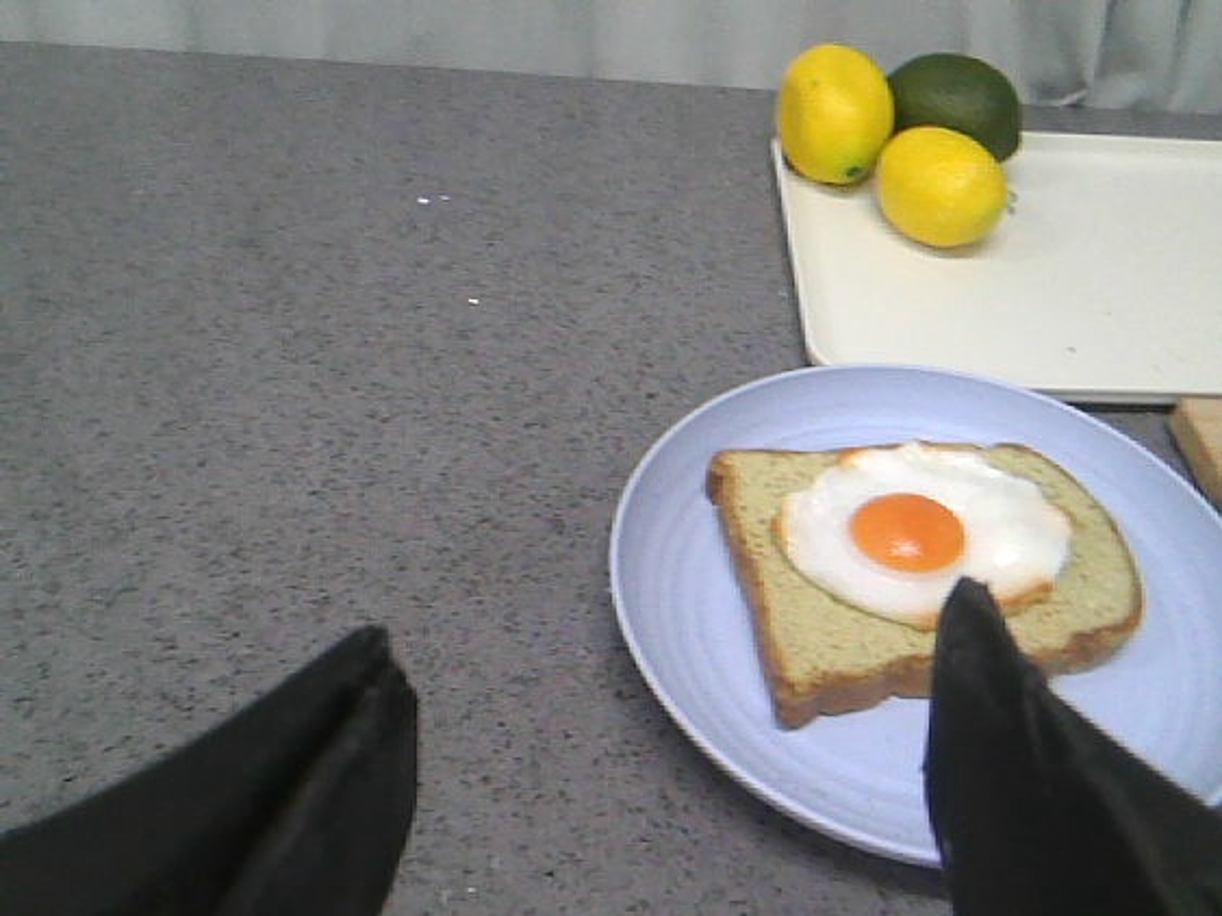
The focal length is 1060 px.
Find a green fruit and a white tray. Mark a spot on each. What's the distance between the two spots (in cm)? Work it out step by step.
Green fruit: at (958, 92), depth ~ 59.8 cm
White tray: at (1136, 276), depth ~ 57.8 cm
Offset in the image plane ~ 14.0 cm
Depth offset = 59.8 - 57.8 = 2.0 cm
Straight-line distance = sqrt(offset in the image plane**2 + depth offset**2) = sqrt(14.0**2 + 2.0**2) = 14.1 cm
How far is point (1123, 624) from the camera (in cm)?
36.2
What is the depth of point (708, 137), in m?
0.675
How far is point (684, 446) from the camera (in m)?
0.412
